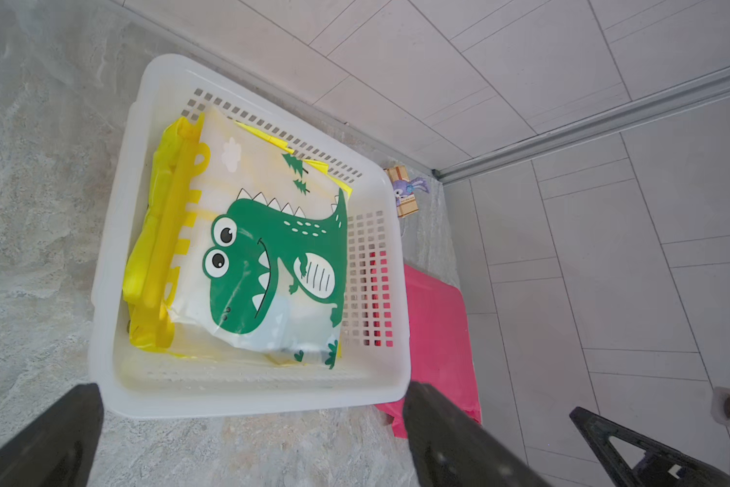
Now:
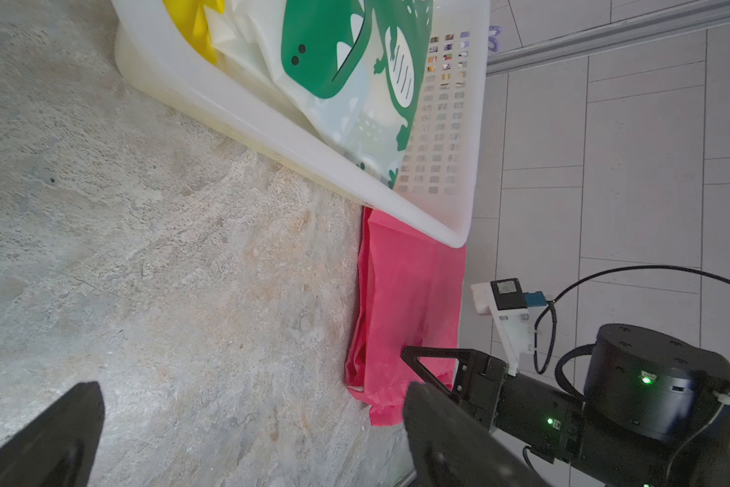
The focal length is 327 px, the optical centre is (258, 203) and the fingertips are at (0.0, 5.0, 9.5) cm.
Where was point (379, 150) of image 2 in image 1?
[315, 334]
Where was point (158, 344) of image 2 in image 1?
out of view
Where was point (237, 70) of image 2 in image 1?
[187, 335]
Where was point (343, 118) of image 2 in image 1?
[273, 330]
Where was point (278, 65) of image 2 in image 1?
[212, 325]
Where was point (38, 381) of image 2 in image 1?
out of view
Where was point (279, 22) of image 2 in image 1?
[207, 306]
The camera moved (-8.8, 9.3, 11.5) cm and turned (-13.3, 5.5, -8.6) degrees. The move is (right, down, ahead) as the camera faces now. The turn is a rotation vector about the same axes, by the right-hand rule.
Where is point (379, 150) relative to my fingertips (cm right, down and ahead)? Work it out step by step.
Match in image 1: (315, 334)
Lens distortion: small
With the camera's turn undone = (315, 334) rotated by (13.3, -5.5, 8.6) degrees = (267, 256)
Disparity in x = 267 - 379 = -112 px
Pixels from centre = 267 - 258 = 9 px
Depth = (focal length * move right - pixels from centre * move ahead) / disparity = (327 * (-8.8) - 9 * 11.5) / (-112) = (-2877.6 - 103.5) / (-112) = -2981.1 / (-112) = 26.6 cm
Right of the camera ≈ 9.9 cm
Down from the camera ≈ -4.1 cm
From the fingertips = (right, down, depth) - fingertips = (9.9, -4.1, 26.6) - (0.0, 5.0, 9.5) = (9.9, -9.1, 17.1) cm
Between the fingers? no
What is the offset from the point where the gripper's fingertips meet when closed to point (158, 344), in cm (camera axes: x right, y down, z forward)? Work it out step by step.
Match in image 1: out of view, so can't triangulate
Depth ≈ 20.5 cm
Right of the camera ≈ -6.3 cm
Down from the camera ≈ 8.2 cm
From the fingertips = (right, down, depth) - fingertips = (-6.3, 8.2, 20.5) - (0.0, 5.0, 9.5) = (-6.3, 3.2, 11.0) cm
Between the fingers? no
